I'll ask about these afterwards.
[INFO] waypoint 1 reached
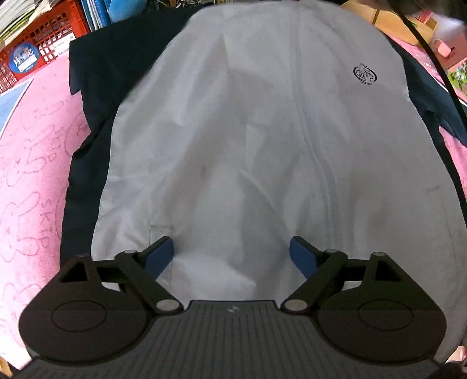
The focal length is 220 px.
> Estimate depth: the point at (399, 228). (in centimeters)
Roughly 13.9 cm from the viewpoint.
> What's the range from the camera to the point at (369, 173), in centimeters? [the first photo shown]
It's 14.9 cm away.
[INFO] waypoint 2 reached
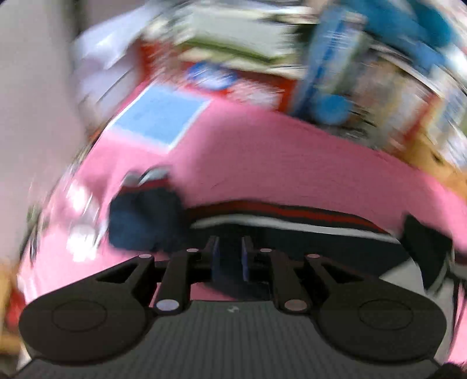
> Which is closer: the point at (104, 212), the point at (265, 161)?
Pretty sure it's the point at (104, 212).
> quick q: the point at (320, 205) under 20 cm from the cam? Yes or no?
No
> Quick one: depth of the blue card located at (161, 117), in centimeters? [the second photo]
37.8 cm.
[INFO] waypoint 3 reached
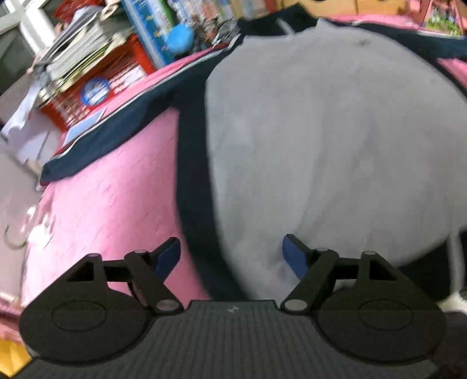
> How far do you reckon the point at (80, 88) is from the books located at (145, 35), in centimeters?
~22.5 cm
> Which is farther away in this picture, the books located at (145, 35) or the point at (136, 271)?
The books located at (145, 35), I'd say.
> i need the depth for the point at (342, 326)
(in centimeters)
I'd estimate 4.8 cm.
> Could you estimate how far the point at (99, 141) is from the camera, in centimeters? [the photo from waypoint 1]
Approximately 17.5 cm.
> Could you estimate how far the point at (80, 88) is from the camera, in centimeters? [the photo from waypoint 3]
It's about 41.3 cm away.
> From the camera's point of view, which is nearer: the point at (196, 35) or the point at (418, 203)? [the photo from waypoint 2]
The point at (196, 35) is closer to the camera.
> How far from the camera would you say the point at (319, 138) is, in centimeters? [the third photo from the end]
The camera is 15.7 cm from the point at (319, 138).
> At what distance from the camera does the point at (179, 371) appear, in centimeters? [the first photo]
The depth is 3.4 cm.
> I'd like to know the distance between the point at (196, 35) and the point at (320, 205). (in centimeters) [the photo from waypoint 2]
Close to 34.9 cm.
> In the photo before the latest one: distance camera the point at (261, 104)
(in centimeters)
The point at (261, 104) sits about 42.0 cm away.
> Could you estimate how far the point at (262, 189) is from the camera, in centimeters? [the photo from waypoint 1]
It's about 15.1 cm away.
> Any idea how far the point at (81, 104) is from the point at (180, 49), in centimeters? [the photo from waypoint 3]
Looks like 31.2 cm.
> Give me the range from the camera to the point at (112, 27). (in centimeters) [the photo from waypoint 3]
Somewhere near 31.6 cm.
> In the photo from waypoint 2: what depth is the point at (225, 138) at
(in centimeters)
About 36.8 cm from the camera.
